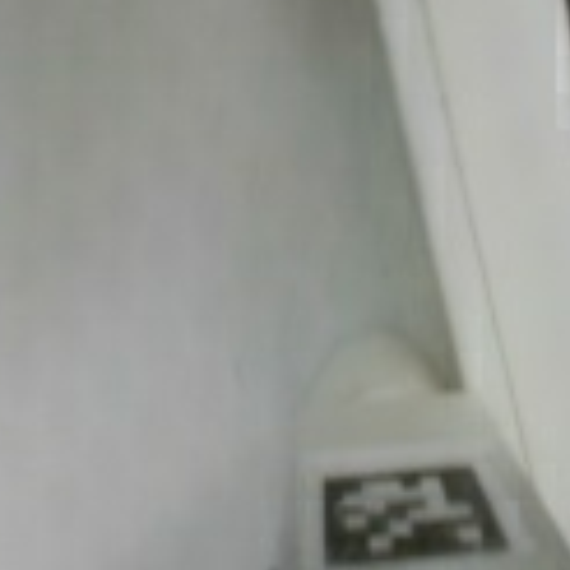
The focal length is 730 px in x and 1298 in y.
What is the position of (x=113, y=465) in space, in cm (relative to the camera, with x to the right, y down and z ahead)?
(-3.4, 2.0, 15.4)

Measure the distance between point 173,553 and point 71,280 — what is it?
0.121 ft

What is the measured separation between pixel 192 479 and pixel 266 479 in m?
0.015

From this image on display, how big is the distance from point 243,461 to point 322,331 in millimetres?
22

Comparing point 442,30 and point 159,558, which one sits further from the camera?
point 159,558

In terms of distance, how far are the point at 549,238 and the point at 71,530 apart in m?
0.100

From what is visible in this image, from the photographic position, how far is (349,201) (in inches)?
5.57

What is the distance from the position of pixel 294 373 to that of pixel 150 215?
3.3 centimetres

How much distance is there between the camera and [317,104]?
0.140m

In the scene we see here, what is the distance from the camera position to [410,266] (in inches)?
5.57

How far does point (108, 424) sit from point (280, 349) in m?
0.035

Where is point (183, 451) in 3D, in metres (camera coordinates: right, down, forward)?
(-0.020, 0.019, 0.152)

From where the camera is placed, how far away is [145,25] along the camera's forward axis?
14.2cm

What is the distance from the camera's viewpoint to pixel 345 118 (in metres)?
0.140

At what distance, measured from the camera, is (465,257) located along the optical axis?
4.55 inches

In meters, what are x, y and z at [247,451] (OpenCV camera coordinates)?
(-0.007, 0.019, 0.150)

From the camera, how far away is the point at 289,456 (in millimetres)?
149

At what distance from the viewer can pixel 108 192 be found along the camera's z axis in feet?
0.483

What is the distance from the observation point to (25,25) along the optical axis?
14.5 cm

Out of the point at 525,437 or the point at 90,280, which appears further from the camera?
the point at 90,280
